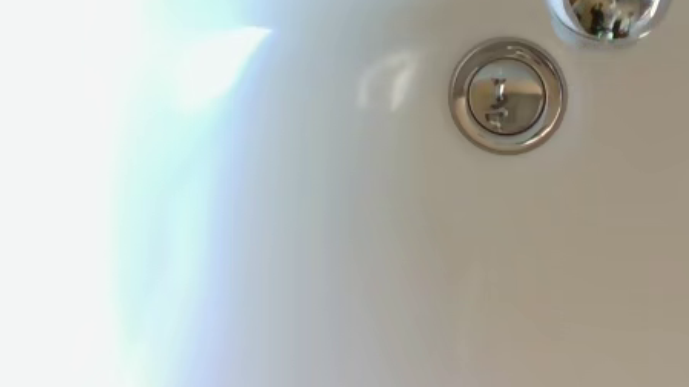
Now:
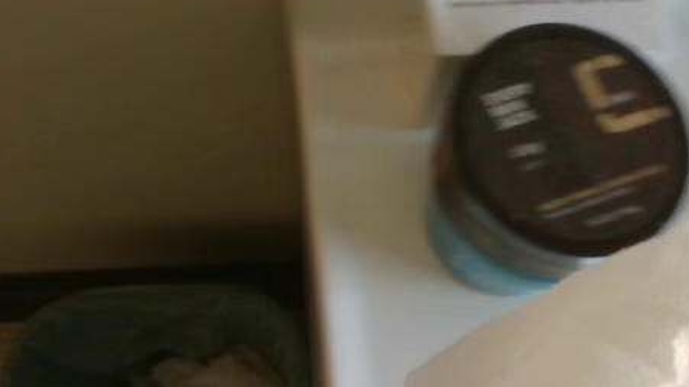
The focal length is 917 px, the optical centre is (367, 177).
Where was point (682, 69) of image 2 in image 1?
out of view
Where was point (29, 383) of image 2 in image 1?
out of view
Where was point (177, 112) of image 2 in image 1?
out of view
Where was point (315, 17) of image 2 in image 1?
out of view
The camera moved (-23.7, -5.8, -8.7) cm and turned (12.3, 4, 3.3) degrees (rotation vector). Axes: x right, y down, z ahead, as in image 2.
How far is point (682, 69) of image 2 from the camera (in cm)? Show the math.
Same point in image 1: out of view, so can't triangulate
Depth by eye ≈ 47.1 cm
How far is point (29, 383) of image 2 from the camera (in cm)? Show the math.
Same point in image 1: out of view, so can't triangulate
Depth by eye ≈ 86.4 cm
